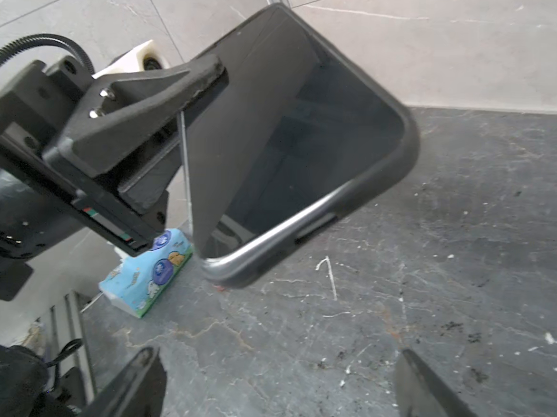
Prompt: For pointing straight at the phone at (x=302, y=163), is the needed shift up or down in the camera frame? Answer in JSON.
Response: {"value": "up"}

Prompt: Sideways, where's the phone at (x=302, y=163) compared to the fingertips (cm)? Answer in JSON. Use signs: + is right.
Response: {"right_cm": 0.6}

Prompt: What advance is still needed to bring the fingertips level with the phone at (x=302, y=163) (cm)? Answer in JSON.
Response: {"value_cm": 2.6}

